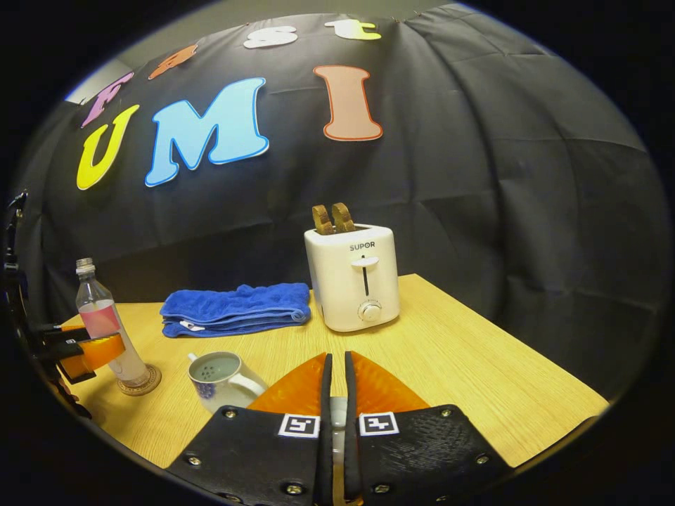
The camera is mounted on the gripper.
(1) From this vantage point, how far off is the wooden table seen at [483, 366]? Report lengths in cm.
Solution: 18.2
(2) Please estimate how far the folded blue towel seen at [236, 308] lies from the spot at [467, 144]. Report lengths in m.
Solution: 0.675
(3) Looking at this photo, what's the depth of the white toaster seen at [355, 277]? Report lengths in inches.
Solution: 11.9
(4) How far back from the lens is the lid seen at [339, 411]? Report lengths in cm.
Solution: 7.4
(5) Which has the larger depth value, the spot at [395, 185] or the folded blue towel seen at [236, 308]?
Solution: spot at [395, 185]
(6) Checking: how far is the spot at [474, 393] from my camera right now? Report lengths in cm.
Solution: 14.7
